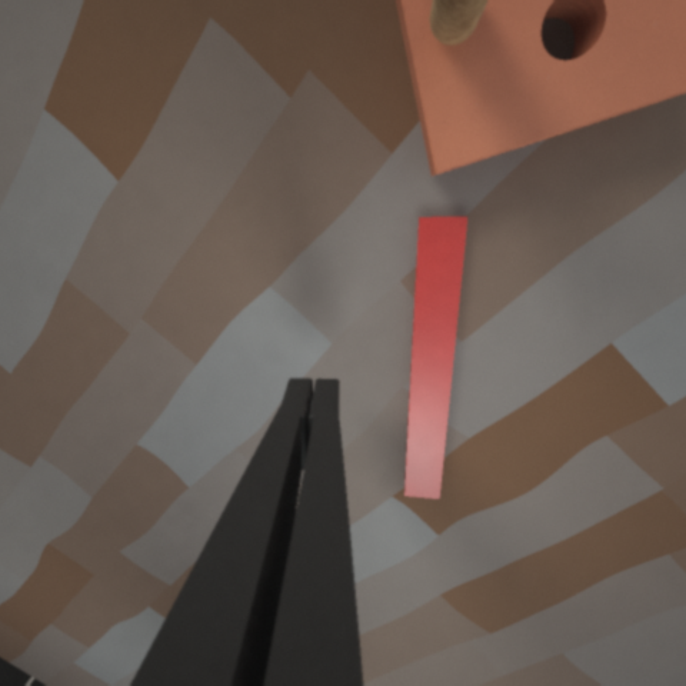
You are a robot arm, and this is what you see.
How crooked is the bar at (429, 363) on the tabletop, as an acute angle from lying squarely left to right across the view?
89 degrees
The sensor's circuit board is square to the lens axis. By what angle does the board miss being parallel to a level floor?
24 degrees
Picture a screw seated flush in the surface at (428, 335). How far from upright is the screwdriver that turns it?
0 degrees
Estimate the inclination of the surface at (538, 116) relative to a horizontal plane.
0 degrees
